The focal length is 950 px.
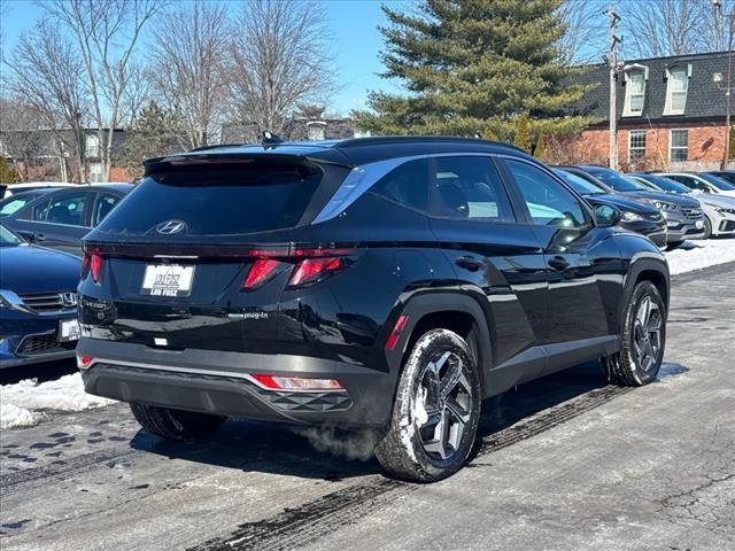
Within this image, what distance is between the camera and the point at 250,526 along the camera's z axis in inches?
173

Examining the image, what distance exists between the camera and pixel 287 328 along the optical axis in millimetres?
4297

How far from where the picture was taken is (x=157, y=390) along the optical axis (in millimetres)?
4637

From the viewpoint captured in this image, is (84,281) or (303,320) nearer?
(303,320)

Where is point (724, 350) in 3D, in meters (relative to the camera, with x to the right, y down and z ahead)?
(3.16, 0.67, 8.42)

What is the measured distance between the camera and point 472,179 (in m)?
5.54

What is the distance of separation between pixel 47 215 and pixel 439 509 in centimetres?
938

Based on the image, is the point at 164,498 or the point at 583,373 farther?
the point at 583,373

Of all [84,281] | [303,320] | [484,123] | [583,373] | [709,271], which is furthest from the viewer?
[484,123]

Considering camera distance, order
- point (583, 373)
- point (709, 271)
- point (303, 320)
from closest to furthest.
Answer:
point (303, 320), point (583, 373), point (709, 271)

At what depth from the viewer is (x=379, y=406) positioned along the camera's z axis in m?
4.51

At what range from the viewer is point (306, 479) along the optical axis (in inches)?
200

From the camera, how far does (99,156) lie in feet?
141

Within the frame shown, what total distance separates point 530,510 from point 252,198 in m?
1.99

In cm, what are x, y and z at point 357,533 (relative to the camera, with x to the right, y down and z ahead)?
(-4, 115, 426)

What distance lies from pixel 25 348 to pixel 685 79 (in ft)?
142

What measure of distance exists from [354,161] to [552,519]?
1968mm

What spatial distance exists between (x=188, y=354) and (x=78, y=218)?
8.51 meters

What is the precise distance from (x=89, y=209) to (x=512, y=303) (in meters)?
8.37

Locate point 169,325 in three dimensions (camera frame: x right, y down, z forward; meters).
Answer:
(-0.95, 0.24, 4.54)

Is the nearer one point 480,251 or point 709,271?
point 480,251

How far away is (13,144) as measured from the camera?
48.6m

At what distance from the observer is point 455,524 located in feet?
14.3
